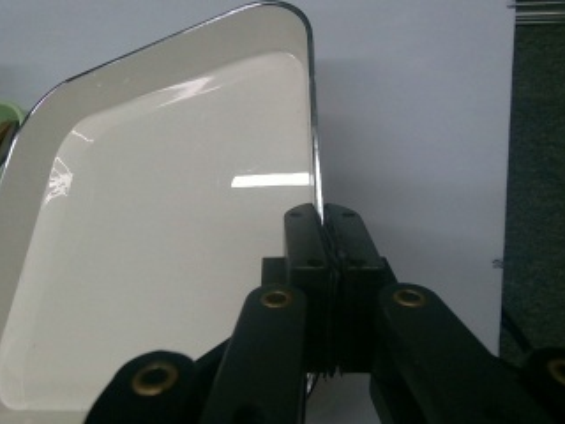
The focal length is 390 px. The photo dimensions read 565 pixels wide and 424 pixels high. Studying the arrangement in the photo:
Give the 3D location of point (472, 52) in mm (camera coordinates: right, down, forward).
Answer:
(84, -70, 167)

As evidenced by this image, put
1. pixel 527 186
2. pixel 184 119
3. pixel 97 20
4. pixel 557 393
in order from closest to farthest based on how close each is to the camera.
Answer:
pixel 557 393
pixel 184 119
pixel 97 20
pixel 527 186

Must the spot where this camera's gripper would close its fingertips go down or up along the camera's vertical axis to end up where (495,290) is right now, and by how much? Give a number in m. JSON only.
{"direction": "down", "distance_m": 0.018}

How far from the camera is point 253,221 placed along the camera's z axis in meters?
0.15

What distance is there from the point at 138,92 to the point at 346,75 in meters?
0.11

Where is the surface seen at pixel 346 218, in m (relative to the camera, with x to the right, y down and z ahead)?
(0.016, 0.002, 0.098)

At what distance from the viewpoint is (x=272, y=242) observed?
14.0 cm

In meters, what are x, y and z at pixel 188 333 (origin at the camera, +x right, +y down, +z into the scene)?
(-0.032, 0.041, 0.129)

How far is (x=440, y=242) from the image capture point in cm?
13.2

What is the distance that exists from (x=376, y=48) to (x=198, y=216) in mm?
115

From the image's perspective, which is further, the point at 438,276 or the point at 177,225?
the point at 177,225

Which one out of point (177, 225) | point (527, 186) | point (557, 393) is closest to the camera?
point (557, 393)

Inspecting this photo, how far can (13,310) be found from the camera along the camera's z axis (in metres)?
0.17

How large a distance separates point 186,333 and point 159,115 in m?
0.12

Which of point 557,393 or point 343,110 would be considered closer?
point 557,393

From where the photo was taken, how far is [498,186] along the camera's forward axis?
136 millimetres

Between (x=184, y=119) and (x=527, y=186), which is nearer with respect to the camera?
(x=184, y=119)

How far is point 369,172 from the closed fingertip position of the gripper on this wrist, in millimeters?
52

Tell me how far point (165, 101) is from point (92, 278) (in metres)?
0.09

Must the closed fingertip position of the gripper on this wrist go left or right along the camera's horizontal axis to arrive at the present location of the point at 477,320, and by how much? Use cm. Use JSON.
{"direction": "right", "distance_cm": 5.1}

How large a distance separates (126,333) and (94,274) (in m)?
0.04

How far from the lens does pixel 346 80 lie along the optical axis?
17.8 cm

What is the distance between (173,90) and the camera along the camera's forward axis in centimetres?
19.8

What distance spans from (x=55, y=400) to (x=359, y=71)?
0.18 meters

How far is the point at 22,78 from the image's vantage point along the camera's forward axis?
0.25 m

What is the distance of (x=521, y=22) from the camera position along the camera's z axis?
1039 mm

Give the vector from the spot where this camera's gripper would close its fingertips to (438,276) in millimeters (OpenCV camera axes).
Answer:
(42, 15, 15)
